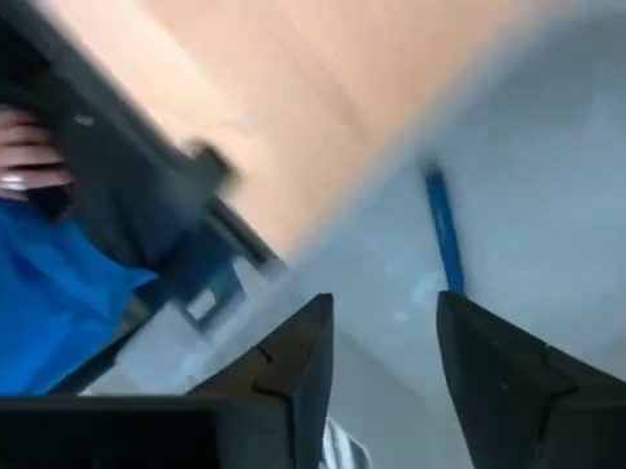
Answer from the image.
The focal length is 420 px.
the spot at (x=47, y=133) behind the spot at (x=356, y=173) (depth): 8.8 cm
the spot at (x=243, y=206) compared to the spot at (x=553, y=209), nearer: the spot at (x=553, y=209)
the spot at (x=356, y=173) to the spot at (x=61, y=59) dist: 17.5 cm
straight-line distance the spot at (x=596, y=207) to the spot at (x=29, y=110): 32.7 cm
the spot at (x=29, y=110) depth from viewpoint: 28.2 cm
